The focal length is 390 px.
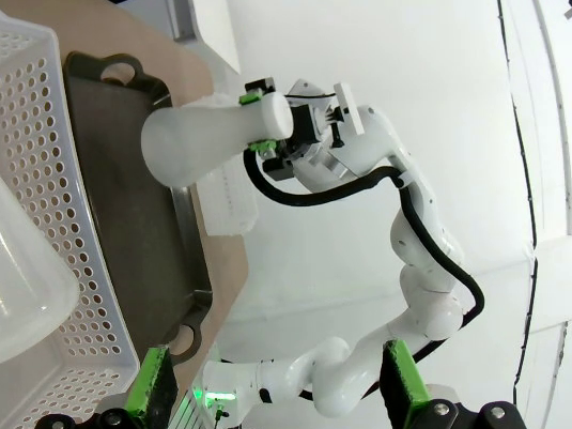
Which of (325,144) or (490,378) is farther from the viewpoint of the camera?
(490,378)

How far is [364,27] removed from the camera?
1493mm

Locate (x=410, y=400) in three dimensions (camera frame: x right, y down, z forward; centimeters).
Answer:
(3.8, 5.5, 10.2)

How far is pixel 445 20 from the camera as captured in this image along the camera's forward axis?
147.1 centimetres

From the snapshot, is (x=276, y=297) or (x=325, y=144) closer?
(x=325, y=144)

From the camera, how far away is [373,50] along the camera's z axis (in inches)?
59.74

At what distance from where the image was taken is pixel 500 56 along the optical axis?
149.4cm

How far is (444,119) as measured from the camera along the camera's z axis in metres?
1.576

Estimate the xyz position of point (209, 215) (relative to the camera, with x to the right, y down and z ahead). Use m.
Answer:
(-0.152, 0.002, 0.760)

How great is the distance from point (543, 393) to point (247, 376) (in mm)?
2019

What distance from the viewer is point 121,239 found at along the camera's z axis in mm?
431

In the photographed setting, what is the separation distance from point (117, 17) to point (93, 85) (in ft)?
0.530

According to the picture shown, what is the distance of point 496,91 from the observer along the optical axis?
1531 millimetres

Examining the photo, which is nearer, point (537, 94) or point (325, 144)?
point (325, 144)

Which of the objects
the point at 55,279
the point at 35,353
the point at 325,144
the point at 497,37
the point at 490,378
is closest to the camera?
the point at 55,279

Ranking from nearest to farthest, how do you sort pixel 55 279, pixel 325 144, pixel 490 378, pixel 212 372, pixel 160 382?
pixel 160 382, pixel 55 279, pixel 325 144, pixel 212 372, pixel 490 378

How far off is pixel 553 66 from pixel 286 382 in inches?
71.43

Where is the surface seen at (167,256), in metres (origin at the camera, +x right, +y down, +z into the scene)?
(-0.174, 0.060, 0.549)

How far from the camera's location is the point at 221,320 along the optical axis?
29.37 inches

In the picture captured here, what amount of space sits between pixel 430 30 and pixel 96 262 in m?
1.667

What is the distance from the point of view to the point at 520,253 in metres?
1.685

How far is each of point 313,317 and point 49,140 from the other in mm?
1733

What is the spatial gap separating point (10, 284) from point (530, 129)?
194.9 cm
